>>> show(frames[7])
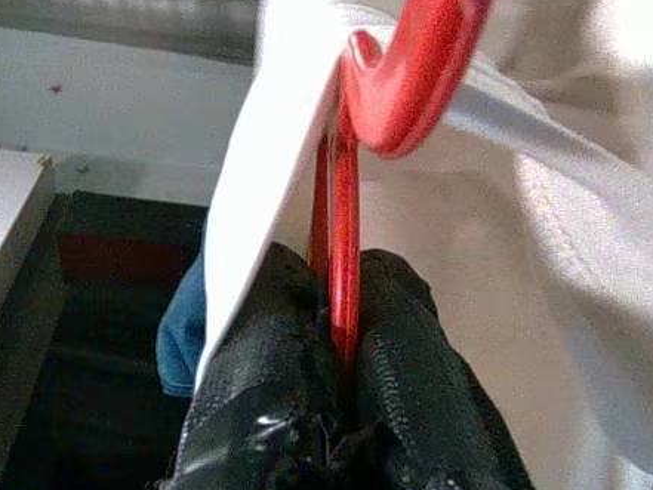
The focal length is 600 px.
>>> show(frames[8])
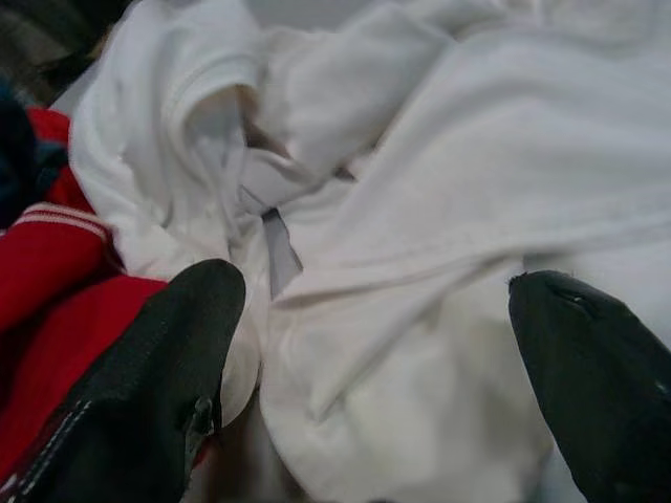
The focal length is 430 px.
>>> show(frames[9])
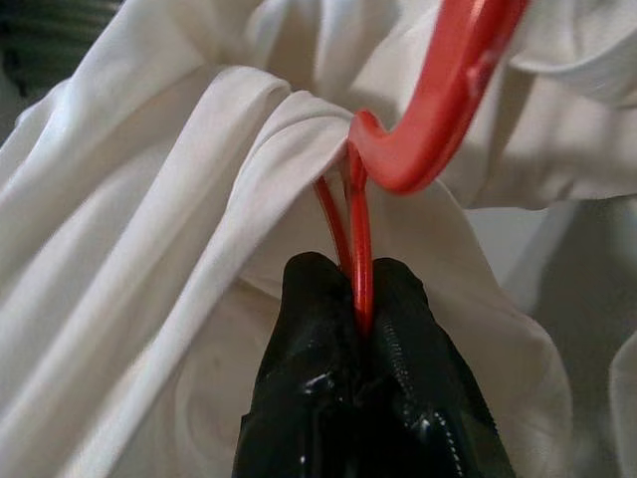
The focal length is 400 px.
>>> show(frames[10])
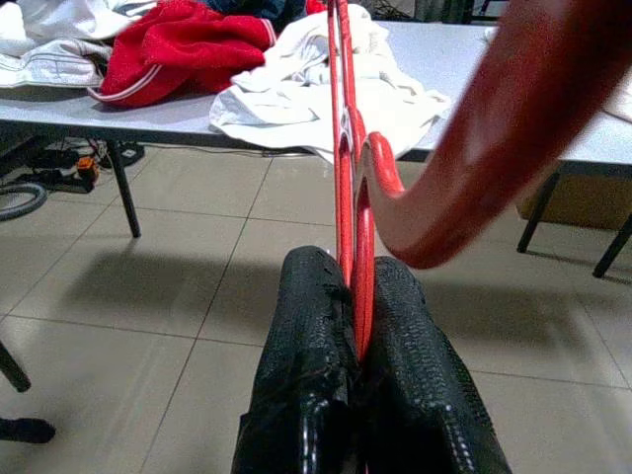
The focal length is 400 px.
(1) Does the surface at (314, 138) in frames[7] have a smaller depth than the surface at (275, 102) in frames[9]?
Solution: yes
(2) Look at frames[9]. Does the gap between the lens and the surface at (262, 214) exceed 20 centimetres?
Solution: no
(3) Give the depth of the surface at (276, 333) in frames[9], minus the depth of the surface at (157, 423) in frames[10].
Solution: -82.9 centimetres
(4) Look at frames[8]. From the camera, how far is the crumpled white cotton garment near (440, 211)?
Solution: about 14.4 centimetres
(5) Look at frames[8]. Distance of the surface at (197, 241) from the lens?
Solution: about 18.2 centimetres
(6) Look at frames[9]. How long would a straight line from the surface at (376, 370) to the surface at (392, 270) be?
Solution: about 2.3 centimetres
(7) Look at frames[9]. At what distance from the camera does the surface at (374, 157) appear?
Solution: about 6.6 centimetres
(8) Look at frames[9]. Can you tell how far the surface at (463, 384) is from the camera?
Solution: about 6.3 centimetres
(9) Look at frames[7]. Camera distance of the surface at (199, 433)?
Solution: about 6.0 centimetres
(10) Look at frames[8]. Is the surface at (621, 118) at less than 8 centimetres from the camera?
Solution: no
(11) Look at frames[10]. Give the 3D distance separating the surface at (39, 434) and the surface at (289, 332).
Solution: about 106.5 centimetres
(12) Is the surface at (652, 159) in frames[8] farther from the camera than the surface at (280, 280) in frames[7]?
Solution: yes
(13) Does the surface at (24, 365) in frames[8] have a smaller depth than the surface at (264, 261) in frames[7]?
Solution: no
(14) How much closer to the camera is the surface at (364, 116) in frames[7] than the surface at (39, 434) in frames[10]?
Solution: 79.2 centimetres
